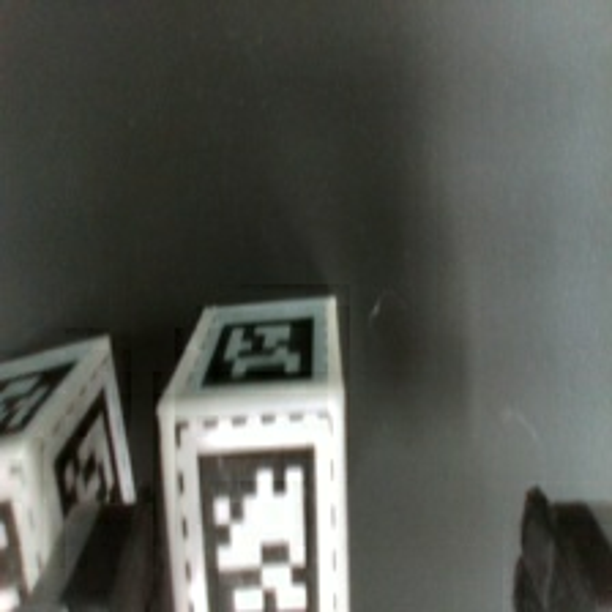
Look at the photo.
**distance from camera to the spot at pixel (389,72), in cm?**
9 centimeters

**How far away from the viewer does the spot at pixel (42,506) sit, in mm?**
76 millimeters

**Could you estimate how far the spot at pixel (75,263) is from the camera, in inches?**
4 inches

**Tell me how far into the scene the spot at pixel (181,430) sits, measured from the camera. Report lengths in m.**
0.07 meters

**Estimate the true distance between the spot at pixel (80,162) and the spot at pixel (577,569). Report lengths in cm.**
10 centimeters

